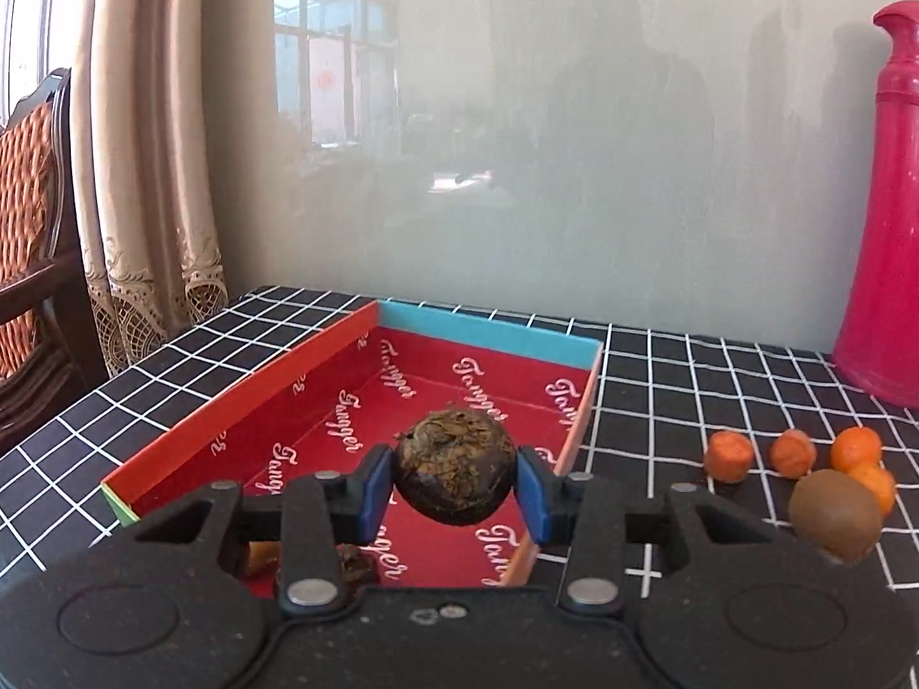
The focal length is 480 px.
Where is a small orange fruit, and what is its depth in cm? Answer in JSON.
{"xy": [792, 452], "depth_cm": 23.4}
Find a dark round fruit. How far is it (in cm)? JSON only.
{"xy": [456, 458], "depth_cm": 11.8}
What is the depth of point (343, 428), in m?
0.30
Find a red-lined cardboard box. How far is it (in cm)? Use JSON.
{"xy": [392, 363], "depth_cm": 36.3}
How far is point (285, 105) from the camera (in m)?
0.52
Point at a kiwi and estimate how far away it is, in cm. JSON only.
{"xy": [832, 510], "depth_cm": 16.7}
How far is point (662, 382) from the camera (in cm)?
35.4
